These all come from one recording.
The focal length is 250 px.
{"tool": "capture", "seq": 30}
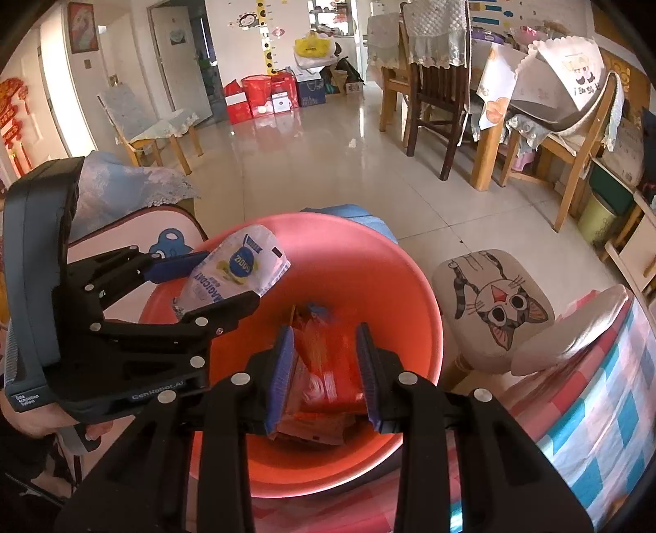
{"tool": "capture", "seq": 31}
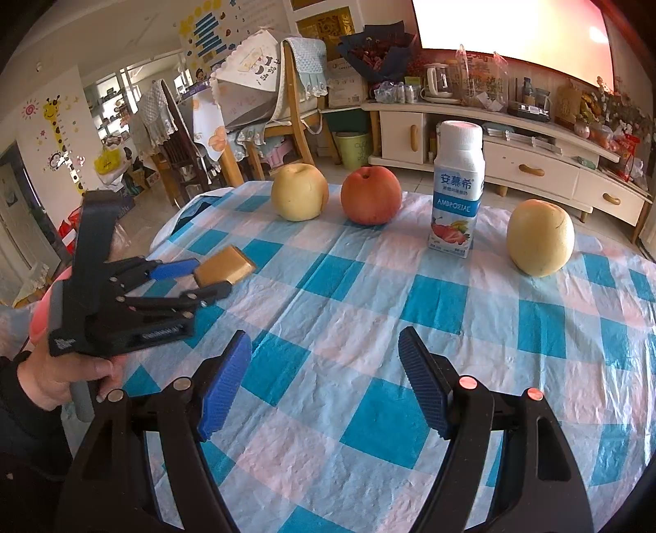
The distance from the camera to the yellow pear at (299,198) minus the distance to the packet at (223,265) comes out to 66 mm.
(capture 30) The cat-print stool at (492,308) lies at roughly 390 mm from the camera.
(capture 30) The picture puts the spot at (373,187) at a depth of 1149 mm.
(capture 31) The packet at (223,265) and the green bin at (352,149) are 1387 mm apart.
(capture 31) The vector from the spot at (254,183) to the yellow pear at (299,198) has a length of 242 mm.
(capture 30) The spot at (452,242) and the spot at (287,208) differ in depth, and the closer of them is the spot at (452,242).
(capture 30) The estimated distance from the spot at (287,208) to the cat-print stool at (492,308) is 930 mm.
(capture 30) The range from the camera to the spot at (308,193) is 1168 mm.
